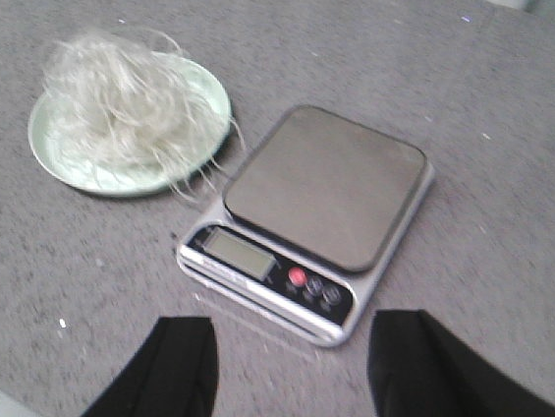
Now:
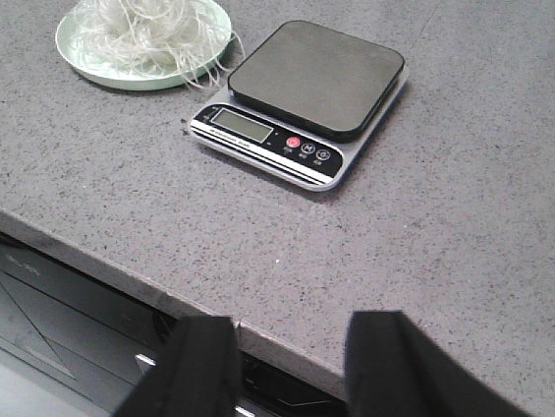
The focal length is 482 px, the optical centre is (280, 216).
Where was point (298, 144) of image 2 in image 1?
[303, 280]
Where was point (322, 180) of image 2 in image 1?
[331, 332]
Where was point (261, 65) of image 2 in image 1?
[261, 171]
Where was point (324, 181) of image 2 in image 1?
[333, 334]
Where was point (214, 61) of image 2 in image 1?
[208, 159]
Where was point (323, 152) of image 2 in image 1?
[332, 292]
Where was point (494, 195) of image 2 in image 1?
[530, 337]
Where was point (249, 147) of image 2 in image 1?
[246, 285]
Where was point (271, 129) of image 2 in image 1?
[272, 259]
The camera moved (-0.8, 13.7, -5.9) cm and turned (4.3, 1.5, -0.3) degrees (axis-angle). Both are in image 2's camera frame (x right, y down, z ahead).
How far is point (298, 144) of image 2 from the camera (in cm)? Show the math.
Same point in image 1: (303, 280)
Lens distortion: small
Corrected for the turn = (303, 280) rotated by (-4.3, -1.5, 0.3) degrees = (290, 317)
Shift in y = 317 − 144 = 173 px
Pixels from centre = 317 − 216 = 101 px
Depth = (focal length × move down − pixels from centre × move ahead) ÷ shift = (482 × 13.7 − 101 × (-5.9)) ÷ 173 = (6603.4 − (-595.9)) ÷ 173 = 7199.3 ÷ 173 = 41.6 cm
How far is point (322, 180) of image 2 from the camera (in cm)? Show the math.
Same point in image 1: (331, 332)
Lens distortion: small
Corrected for the turn = (331, 332) rotated by (-4.3, -1.5, 0.3) degrees = (319, 371)
Shift in y = 371 − 180 = 191 px
Pixels from centre = 371 − 216 = 155 px
Depth = (focal length × move down − pixels from centre × move ahead) ÷ shift = (482 × 13.7 − 155 × (-5.9)) ÷ 191 = (6603.4 − (-914.5)) ÷ 191 = 7517.9 ÷ 191 = 39.4 cm
